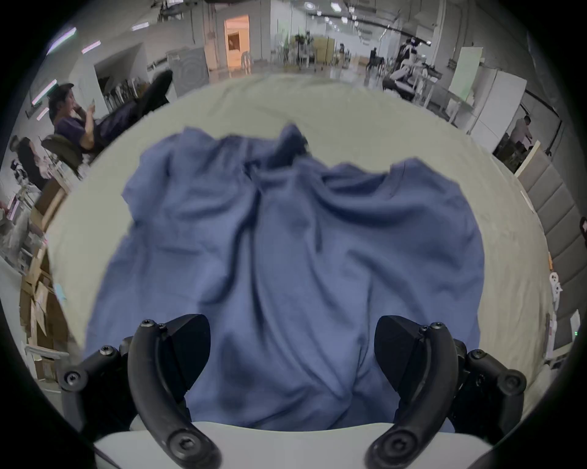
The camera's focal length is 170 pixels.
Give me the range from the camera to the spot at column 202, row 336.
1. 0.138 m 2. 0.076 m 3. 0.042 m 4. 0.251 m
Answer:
2
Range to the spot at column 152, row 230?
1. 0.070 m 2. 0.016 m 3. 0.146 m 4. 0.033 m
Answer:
3
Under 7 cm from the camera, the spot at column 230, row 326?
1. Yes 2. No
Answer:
2
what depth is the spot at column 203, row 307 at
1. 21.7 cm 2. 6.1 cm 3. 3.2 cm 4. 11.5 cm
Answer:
4
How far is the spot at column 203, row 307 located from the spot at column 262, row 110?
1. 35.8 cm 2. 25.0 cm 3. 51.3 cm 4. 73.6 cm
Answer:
1
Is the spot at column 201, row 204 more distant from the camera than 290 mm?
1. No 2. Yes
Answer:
1
